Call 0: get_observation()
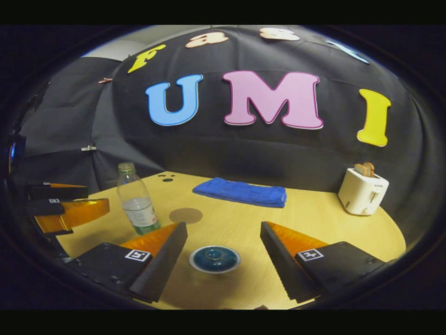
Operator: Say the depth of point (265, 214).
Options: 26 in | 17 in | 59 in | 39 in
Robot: 17 in
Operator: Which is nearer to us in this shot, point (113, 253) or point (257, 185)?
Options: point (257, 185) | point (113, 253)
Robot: point (113, 253)
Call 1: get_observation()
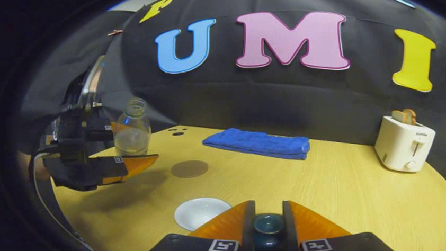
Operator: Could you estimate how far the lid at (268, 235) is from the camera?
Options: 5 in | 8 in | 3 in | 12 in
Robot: 3 in
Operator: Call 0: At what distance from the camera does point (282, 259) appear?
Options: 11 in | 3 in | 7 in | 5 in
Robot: 3 in
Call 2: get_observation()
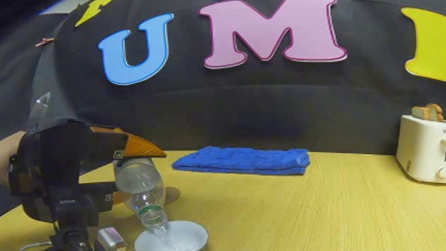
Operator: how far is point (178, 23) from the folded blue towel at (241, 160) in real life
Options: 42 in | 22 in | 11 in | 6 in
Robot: 22 in
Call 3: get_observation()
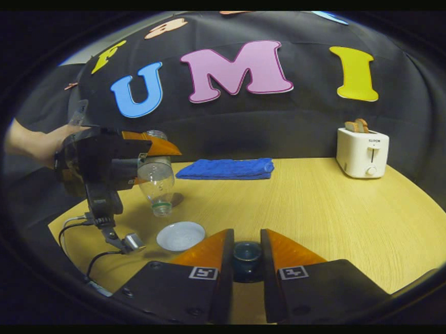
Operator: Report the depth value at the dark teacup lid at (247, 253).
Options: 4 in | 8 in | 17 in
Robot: 4 in
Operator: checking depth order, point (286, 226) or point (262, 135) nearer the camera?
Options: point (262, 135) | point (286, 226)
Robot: point (286, 226)
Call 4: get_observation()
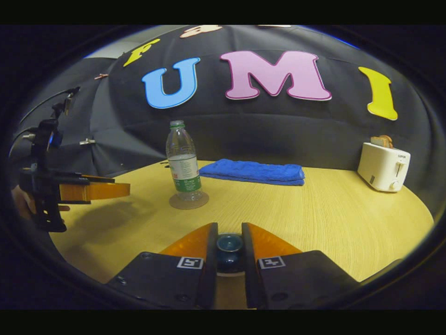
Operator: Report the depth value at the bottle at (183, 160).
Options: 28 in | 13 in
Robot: 13 in
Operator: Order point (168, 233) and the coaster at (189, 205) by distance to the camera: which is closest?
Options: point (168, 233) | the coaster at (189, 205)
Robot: point (168, 233)
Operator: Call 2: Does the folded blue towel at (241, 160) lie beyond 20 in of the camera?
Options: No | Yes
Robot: Yes
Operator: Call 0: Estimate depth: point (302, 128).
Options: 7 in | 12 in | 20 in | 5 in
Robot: 20 in
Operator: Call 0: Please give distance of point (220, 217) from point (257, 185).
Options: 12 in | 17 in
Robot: 12 in
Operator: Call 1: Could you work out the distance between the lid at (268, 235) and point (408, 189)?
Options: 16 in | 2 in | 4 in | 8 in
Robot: 16 in
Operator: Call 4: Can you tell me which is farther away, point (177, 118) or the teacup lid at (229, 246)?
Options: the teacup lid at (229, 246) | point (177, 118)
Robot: point (177, 118)
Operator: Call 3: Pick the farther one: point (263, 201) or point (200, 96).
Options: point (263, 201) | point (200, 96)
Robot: point (200, 96)
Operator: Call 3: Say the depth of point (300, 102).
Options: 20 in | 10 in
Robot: 20 in
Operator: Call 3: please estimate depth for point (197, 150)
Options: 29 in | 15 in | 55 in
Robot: 29 in
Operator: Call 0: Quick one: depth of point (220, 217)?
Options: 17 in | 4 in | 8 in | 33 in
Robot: 17 in
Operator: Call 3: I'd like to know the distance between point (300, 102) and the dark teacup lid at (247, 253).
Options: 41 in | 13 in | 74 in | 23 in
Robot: 23 in
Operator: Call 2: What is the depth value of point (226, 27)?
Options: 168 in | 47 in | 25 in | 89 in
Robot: 25 in
